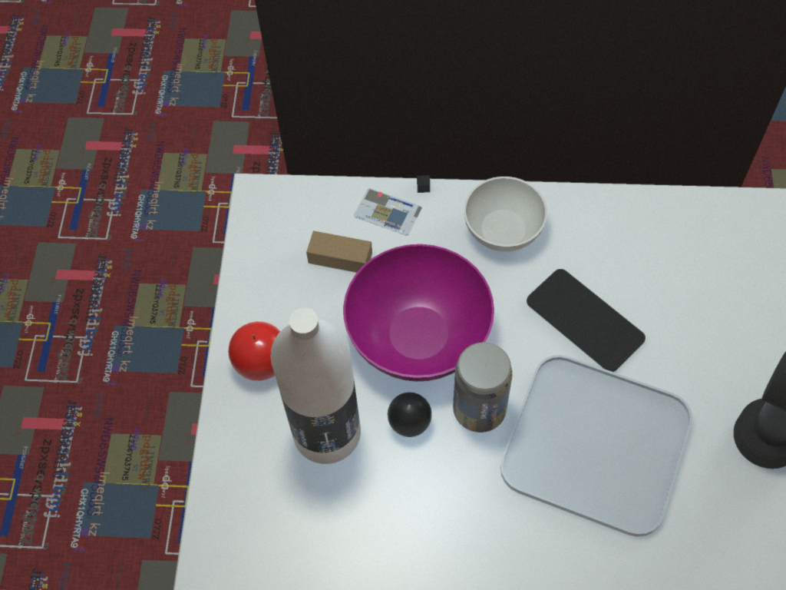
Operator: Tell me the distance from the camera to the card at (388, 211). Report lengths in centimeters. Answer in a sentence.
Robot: From the viewpoint of this photo, the card at (388, 211) is 157 cm away.
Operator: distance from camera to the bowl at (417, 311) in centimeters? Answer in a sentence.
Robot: The bowl at (417, 311) appears at a camera distance of 149 cm.
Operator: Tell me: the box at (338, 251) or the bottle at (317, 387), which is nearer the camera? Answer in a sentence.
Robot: Depth-wise, of the box at (338, 251) and the bottle at (317, 387), the nearer is the bottle.
